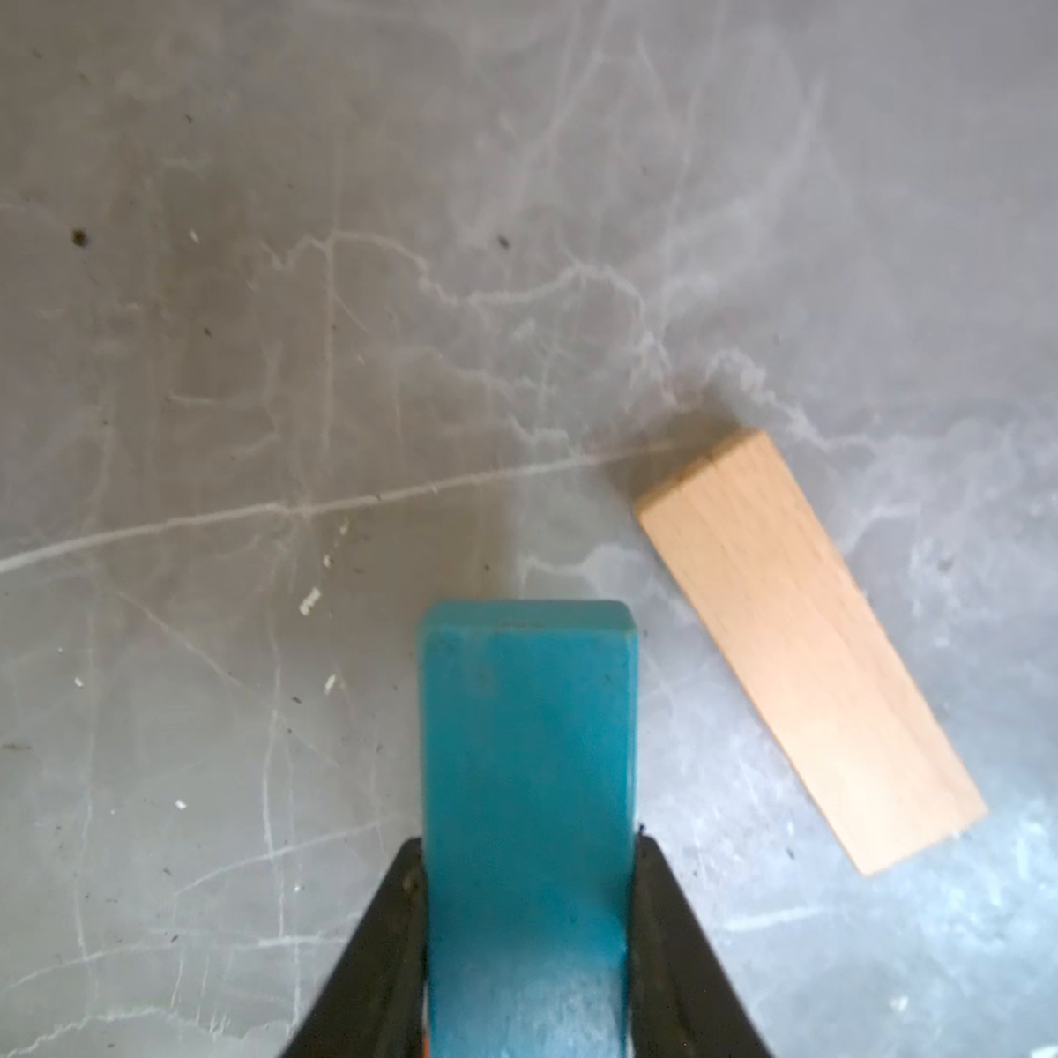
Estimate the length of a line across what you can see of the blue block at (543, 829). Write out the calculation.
Physical size ≈ 2.8 cm
Edges: (424, 829), (634, 829)
Size in the image = 634 - 424 = 210 px
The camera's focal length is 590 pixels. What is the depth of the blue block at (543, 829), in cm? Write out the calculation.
Distance from the camera = focal length × physical size / size in the image = 590 × 2.8 / 210 = 7.9 cm
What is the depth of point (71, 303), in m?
0.124
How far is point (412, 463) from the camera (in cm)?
12.1
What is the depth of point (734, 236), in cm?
10.8
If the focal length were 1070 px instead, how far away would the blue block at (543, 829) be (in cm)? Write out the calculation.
Distance from the camera = focal length × physical size / size in the image = 1070 × 2.8 / 210 = 14.3 cm
